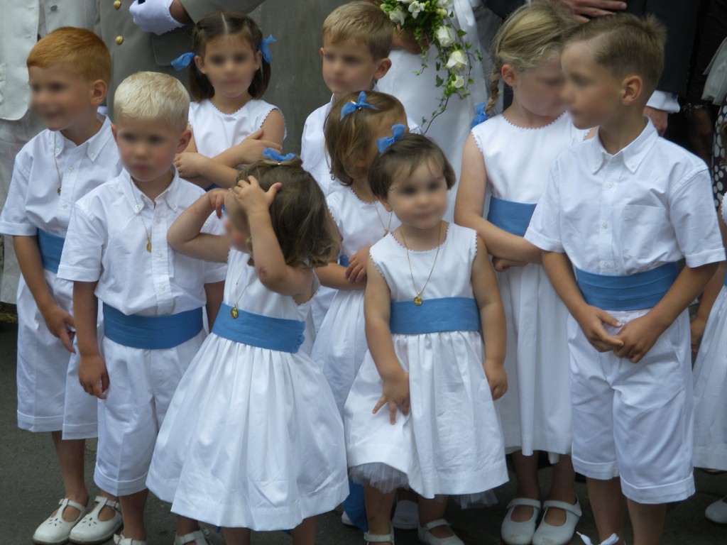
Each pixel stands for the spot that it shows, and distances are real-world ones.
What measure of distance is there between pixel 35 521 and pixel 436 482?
1.63 metres

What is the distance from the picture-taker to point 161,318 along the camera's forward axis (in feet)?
10.8

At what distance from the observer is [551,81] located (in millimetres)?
3369

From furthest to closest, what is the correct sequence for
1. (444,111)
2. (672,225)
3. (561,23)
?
(444,111) → (561,23) → (672,225)

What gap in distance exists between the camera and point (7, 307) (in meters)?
6.04

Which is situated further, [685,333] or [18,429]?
[18,429]

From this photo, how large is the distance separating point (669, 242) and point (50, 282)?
220cm

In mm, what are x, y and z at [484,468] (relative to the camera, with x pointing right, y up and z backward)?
(388, -626, -3148)

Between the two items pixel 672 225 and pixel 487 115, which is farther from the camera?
pixel 487 115

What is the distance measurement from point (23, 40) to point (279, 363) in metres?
2.57

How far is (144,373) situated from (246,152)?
3.33 feet

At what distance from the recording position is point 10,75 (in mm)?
4699

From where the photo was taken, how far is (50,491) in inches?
158

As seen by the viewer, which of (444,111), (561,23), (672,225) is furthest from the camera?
(444,111)

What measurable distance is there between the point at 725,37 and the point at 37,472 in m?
3.55

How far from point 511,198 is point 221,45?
4.50ft

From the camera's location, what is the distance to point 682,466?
9.58 ft

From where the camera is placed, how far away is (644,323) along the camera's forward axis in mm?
2877

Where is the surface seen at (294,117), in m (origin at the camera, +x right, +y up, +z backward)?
(-0.43, 0.98, -6.24)

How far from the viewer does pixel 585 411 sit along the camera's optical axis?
3.06 metres

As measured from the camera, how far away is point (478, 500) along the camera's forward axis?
3664 mm

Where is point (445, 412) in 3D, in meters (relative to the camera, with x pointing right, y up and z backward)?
(0.26, -0.45, -3.15)

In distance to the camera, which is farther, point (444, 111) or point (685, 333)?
point (444, 111)
